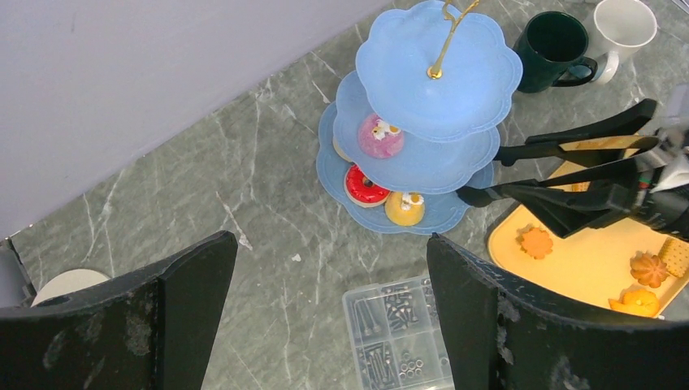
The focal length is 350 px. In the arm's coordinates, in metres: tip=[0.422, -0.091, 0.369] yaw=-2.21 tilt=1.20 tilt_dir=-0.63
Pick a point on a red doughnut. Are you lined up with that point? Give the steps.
Red doughnut: pixel (366, 194)
Going straight down, the gripper lands at: (343, 289)
Offset right in the picture ≈ 0.031 m
Offset up in the picture ≈ 0.126 m
Picture right, in the arm's axes = (cos(yaw), sin(yaw)) = (cos(-2.21), sin(-2.21)) = (-0.597, -0.803)
Picture up, in the arm's axes = (-sin(yaw), cos(yaw)) = (0.803, -0.597)
Move = offset right × picture right + offset up × picture up = 0.031 × (-0.597, -0.803) + 0.126 × (0.803, -0.597) = (0.083, -0.100) m
Goal = tip + move = (0.422, -0.091) + (0.083, -0.100) = (0.505, -0.191) m
Distance to move = √(0.083² + (-0.100)²) = 0.130 m
Lined up (within 0.02 m)? 0.130 ≥ 0.02, so no
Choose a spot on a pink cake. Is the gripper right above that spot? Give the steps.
Pink cake: pixel (381, 137)
Going straight down, the gripper lands at: (343, 289)
Offset right in the picture ≈ 0.043 m
Offset up in the picture ≈ 0.162 m
Picture right, in the arm's axes = (cos(yaw), sin(yaw)) = (cos(-2.21), sin(-2.21)) = (-0.597, -0.803)
Picture up, in the arm's axes = (-sin(yaw), cos(yaw)) = (0.803, -0.597)
Move = offset right × picture right + offset up × picture up = 0.043 × (-0.597, -0.803) + 0.162 × (0.803, -0.597) = (0.104, -0.131) m
Goal = tip + move = (0.422, -0.091) + (0.104, -0.131) = (0.526, -0.222) m
Distance to move = √(0.104² + (-0.131)²) = 0.167 m
Lined up (within 0.02 m)? 0.167 ≥ 0.02, so no
